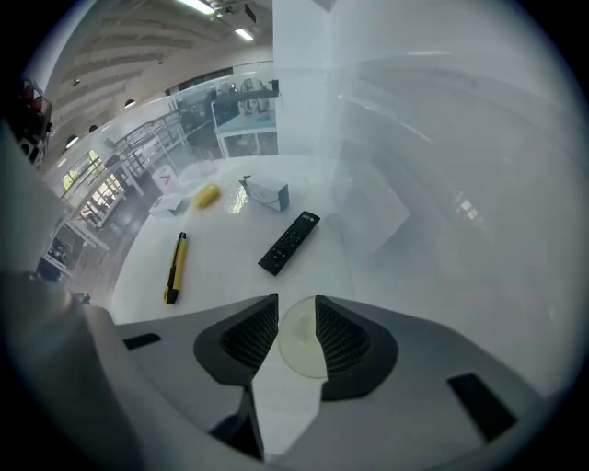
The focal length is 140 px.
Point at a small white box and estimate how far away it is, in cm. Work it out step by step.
Location: (265, 193)
Edges: (262, 204), (271, 177)
Size in pixels = sqrt((271 - 262)**2 + (204 - 177)**2) = 28 px
Real size ~ 6.4 cm
Distance = focal length * real size / size in pixels = 140 * 6.4 / 28 = 32.0 cm
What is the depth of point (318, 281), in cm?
22.6
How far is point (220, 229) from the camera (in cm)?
29.0
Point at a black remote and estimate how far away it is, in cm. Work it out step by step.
Location: (289, 243)
Edges: (266, 270), (313, 214)
Size in pixels = sqrt((313 - 266)**2 + (270 - 214)**2) = 73 px
Real size ~ 14.4 cm
Distance = focal length * real size / size in pixels = 140 * 14.4 / 73 = 27.6 cm
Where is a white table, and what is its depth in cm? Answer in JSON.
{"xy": [231, 277], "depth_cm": 23.0}
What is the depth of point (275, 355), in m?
0.16
